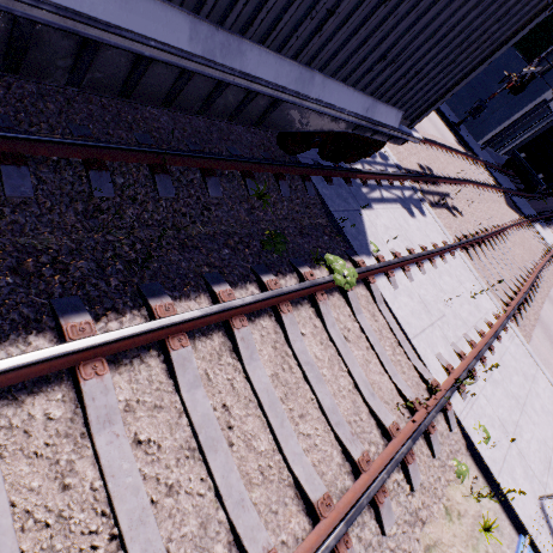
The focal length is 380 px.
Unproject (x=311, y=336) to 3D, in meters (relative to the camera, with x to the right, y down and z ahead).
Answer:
(0.42, 0.72, 4.80)

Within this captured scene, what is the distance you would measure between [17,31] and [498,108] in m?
30.6

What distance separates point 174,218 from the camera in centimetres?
433

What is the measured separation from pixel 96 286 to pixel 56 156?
54.2 inches

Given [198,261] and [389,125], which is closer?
[198,261]

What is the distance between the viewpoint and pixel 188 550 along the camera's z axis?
279cm

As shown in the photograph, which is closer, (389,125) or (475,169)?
(389,125)

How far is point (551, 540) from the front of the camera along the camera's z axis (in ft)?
19.6

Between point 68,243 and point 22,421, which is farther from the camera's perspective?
point 68,243

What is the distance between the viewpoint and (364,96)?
5.43 metres

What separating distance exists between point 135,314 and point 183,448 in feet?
3.81

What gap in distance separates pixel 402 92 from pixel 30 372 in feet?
20.5

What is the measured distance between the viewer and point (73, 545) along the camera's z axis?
2.38m

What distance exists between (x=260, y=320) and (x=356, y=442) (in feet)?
5.32

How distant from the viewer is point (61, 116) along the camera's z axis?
12.5 feet

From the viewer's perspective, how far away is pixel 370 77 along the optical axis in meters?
5.21

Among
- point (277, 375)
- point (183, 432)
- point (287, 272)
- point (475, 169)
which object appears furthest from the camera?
point (475, 169)

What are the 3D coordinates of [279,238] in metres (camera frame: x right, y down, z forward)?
(0.03, -0.51, 4.97)

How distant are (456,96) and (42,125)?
30.6 m

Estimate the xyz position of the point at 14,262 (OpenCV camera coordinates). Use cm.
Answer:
(-209, -12, 294)

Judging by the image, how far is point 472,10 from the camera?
4.90m

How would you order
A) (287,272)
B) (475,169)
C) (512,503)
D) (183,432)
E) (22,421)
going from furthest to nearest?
(475,169), (512,503), (287,272), (183,432), (22,421)

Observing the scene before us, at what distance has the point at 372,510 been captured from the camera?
4066 mm
